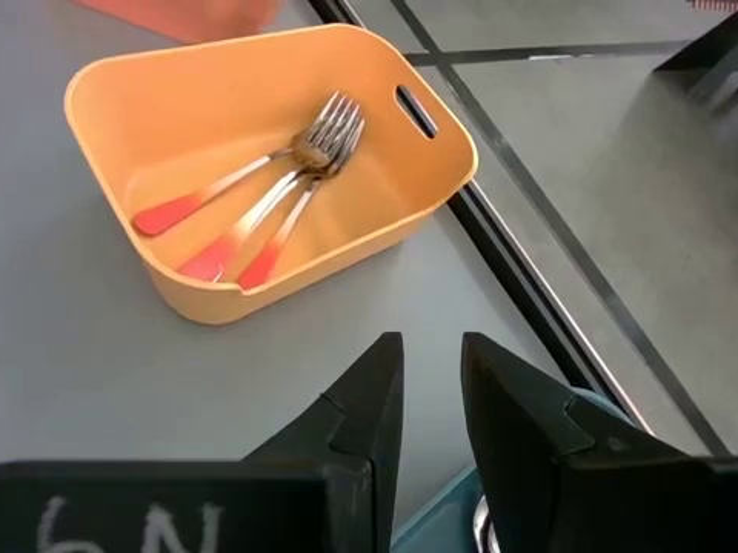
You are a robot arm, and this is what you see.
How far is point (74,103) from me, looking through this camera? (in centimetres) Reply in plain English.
The depth of point (74,103) is 24.1 centimetres.

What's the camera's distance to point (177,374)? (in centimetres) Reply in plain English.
Point (177,374) is at a depth of 27.3 centimetres.

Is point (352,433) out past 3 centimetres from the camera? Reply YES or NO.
YES

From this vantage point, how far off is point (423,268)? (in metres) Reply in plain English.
Point (423,268) is at a depth of 0.356 metres.

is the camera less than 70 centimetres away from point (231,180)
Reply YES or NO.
YES

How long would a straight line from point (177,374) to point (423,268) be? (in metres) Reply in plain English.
Between point (177,374) and point (423,268), the distance is 0.174 metres.

